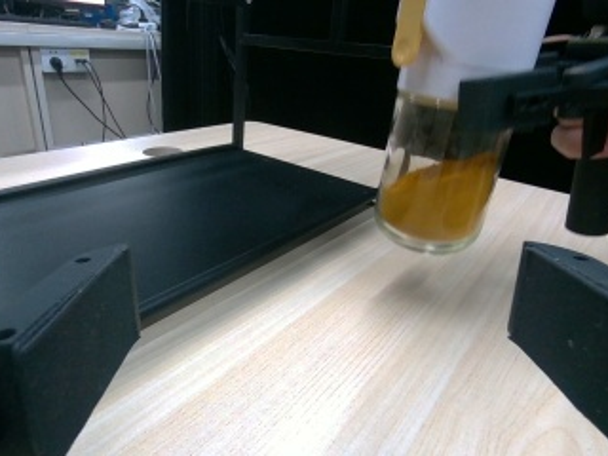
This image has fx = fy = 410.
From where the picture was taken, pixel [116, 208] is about 32.3 centimetres away.
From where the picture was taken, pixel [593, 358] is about 7.6 centimetres away.
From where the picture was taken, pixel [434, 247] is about 22.4 centimetres away.
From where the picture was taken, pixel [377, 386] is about 19.6 centimetres away.
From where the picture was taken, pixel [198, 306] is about 23.6 centimetres away.
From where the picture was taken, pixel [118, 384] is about 18.0 centimetres away.
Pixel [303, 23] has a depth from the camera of 124.8 centimetres.
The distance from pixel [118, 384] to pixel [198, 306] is 6.5 centimetres.
